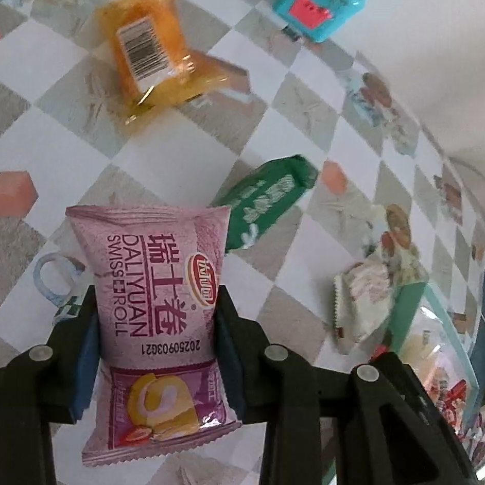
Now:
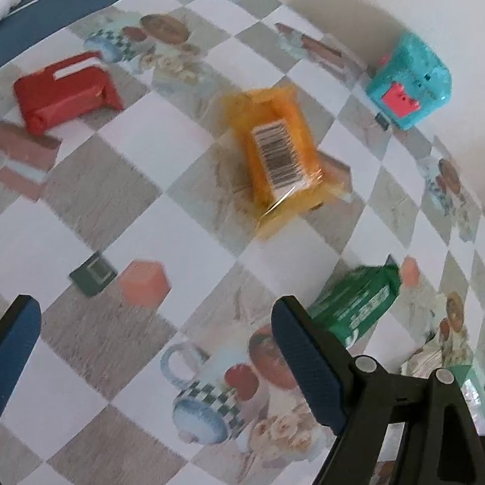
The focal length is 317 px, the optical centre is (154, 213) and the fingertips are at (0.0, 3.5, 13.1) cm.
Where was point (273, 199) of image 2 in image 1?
[139, 92]
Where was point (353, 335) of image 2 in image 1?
[251, 231]
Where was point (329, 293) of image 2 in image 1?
[225, 193]
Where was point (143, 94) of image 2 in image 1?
[20, 23]
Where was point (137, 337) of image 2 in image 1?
[6, 250]
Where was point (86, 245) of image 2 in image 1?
out of view
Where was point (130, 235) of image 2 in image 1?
out of view
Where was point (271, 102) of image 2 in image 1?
[138, 5]
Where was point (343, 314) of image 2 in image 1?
[234, 205]
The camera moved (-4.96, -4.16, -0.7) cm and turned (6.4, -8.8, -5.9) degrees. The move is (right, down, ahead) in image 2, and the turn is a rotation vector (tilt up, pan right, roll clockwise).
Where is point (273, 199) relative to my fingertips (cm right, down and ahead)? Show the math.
Match in image 1: (139, 92)
Lens distortion: too large to triangulate
Depth ≈ 18.9 cm
Right of the camera ≈ 7.5 cm
Down from the camera ≈ -0.9 cm
From the fingertips = (right, down, depth) − fingertips = (7.5, -0.9, 18.9) − (0.0, 3.5, 13.1) = (7.5, -4.4, 5.8) cm
If I closed now, would that point be between the fingertips? no
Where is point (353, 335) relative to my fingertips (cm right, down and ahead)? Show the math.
Match in image 1: (251, 231)
Lens distortion: too large to triangulate
Depth ≈ 15.5 cm
Right of the camera ≈ 12.2 cm
Down from the camera ≈ 7.4 cm
From the fingertips = (right, down, depth) − fingertips = (12.2, 7.4, 15.5) − (0.0, 3.5, 13.1) = (12.2, 3.9, 2.4) cm
If I closed now, would that point be between the fingertips? no
